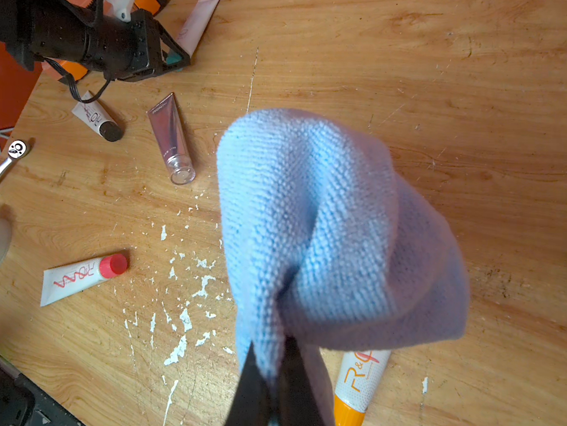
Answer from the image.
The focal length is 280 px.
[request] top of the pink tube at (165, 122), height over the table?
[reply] 2.5cm
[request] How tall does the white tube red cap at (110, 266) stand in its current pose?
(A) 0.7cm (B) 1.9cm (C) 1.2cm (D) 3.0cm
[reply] D
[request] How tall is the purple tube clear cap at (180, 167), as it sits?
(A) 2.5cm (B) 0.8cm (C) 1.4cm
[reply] A
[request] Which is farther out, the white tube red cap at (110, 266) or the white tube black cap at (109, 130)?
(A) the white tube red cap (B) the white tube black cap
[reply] B
